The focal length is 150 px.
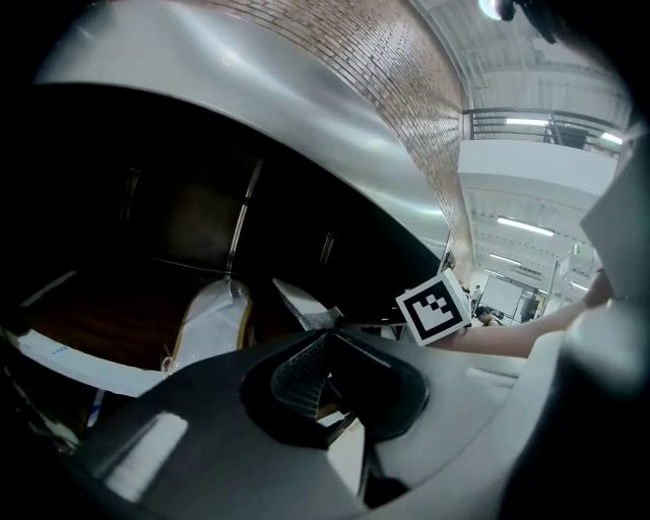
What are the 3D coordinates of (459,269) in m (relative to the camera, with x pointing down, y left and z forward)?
(0.247, -2.969, 2.760)

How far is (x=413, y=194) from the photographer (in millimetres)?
174

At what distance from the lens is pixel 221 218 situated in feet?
1.300

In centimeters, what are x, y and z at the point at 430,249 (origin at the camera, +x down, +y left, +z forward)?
(-1.8, -20.5, 26.8)

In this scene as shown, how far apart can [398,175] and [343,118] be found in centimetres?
8.7

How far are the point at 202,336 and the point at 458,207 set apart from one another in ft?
9.888

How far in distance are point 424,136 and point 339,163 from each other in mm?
1549

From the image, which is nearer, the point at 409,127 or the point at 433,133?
the point at 409,127

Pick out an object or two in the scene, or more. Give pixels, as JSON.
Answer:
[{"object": "slipper", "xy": [301, 302]}]

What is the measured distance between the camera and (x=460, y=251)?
2.512 metres

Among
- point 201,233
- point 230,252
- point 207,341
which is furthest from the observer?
point 230,252

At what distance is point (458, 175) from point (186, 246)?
2903mm

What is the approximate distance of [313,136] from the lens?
88 mm

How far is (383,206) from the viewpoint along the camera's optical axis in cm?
14.9

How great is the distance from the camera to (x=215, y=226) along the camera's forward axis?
39.3 cm

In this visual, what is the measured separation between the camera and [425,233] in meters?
0.228

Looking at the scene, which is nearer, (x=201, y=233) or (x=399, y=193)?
(x=399, y=193)

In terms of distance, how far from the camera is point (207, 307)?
0.189m
